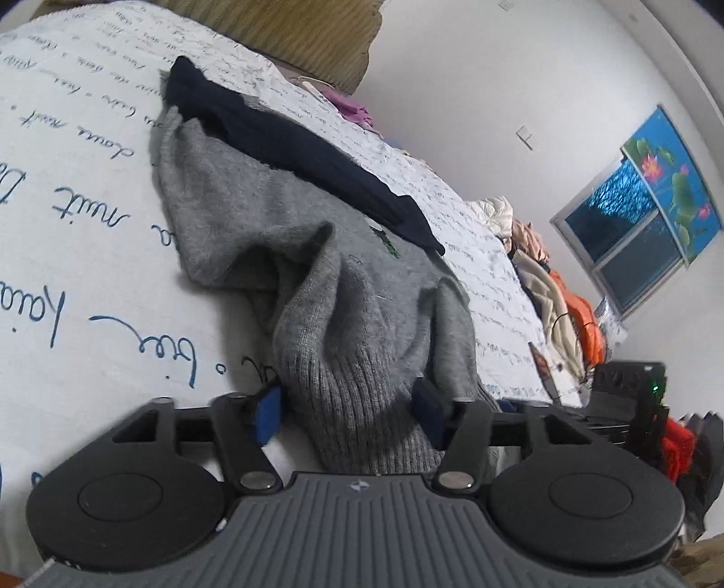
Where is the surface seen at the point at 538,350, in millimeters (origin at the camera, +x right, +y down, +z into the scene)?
(396, 103, 658)

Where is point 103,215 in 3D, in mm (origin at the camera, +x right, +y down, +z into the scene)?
(-126, -44, 128)

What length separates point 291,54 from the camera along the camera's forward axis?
1.231 metres

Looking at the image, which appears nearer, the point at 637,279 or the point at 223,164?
the point at 223,164

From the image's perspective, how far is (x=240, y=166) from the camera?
25.2cm

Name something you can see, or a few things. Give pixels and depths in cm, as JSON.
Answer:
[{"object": "grey knitted sweater", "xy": [290, 253], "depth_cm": 16.3}, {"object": "white script-printed bedspread", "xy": [77, 190], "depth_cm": 12.1}, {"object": "dark navy garment", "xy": [290, 149], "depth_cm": 32.0}]

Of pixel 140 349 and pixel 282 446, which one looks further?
pixel 282 446

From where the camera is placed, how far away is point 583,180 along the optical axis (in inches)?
77.42

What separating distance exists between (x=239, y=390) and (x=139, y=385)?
0.047 m

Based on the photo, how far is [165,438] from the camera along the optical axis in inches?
2.76

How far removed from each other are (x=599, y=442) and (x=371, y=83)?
2.637 metres

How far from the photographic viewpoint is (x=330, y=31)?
4.106 feet

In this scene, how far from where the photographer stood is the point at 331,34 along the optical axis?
1278mm

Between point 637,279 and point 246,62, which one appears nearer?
point 246,62

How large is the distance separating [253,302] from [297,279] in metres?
0.029

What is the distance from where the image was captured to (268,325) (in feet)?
0.551

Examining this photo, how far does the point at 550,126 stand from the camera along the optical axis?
6.200 ft

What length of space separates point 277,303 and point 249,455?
0.343ft
